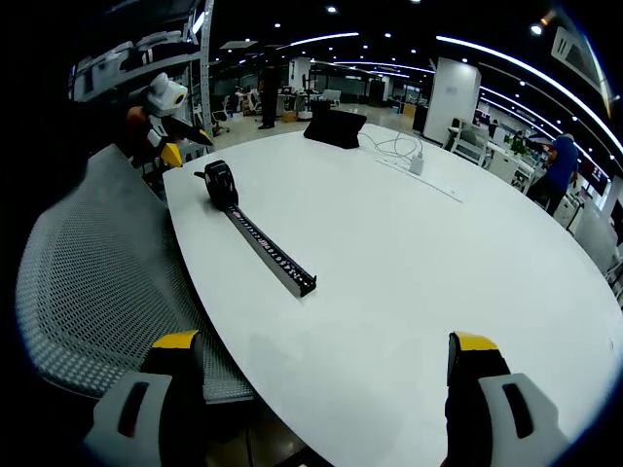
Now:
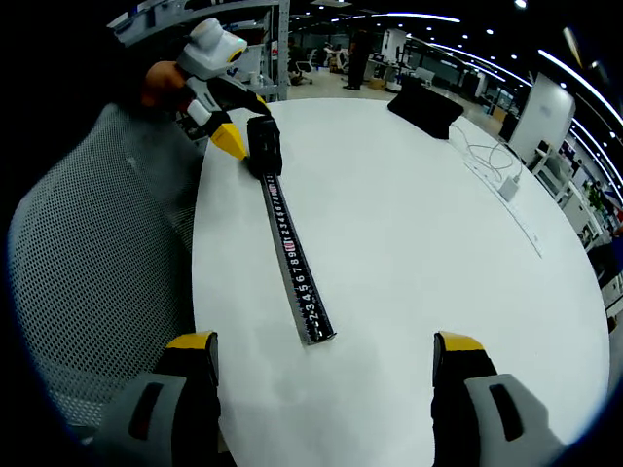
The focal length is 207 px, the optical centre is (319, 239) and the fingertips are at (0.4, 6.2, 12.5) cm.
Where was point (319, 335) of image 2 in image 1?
[305, 286]
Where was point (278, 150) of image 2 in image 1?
[233, 185]
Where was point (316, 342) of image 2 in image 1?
[306, 294]
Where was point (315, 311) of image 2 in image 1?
[297, 273]
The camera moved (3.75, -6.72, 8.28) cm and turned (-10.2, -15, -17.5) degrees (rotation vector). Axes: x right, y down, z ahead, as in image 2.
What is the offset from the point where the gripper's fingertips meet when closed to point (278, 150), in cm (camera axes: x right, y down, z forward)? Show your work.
Same point in image 1: (233, 185)
Lens distortion: too large to triangulate
Depth ≈ 27.6 cm
Right of the camera ≈ -5.9 cm
Down from the camera ≈ -12.9 cm
Offset = (right, down, depth) - fingertips = (-5.9, -12.9, 27.6) - (0.4, 6.2, 12.5) = (-6.3, -19.1, 15.1) cm
Would closing now pinch that exact spot? no
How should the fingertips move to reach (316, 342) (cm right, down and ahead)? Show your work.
Same point in image 1: (306, 294)
Lens distortion: too large to triangulate
Depth ≈ 17.2 cm
Right of the camera ≈ -0.2 cm
Down from the camera ≈ 9.4 cm
Offset = (right, down, depth) - fingertips = (-0.2, 9.4, 17.2) - (0.4, 6.2, 12.5) = (-0.6, 3.2, 4.7) cm
Would closing now pinch that exact spot? no
